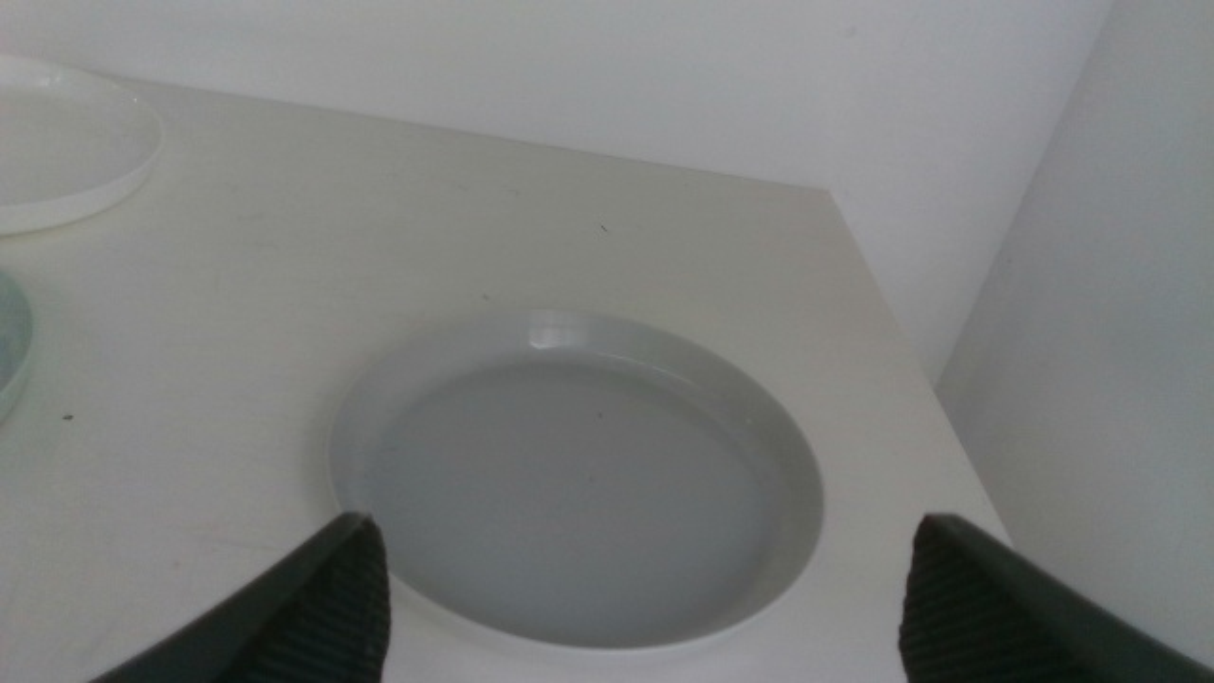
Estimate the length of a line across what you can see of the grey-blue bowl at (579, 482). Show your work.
True size ≈ 18.7 cm
Edge pixels: (332, 438), (822, 520)
Apparent size = sqrt((822 - 332)^2 + (520 - 438)^2) = 497 px
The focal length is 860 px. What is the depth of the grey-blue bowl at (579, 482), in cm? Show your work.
Depth = focal length * true size / apparent size = 860 * 18.7 / 497 = 32.4 cm
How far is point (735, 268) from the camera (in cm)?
51.4
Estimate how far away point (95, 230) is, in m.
0.435
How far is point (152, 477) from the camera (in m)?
0.309
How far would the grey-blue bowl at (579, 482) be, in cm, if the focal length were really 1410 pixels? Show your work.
Depth = focal length * true size / apparent size = 1410 * 18.7 / 497 = 53.1 cm
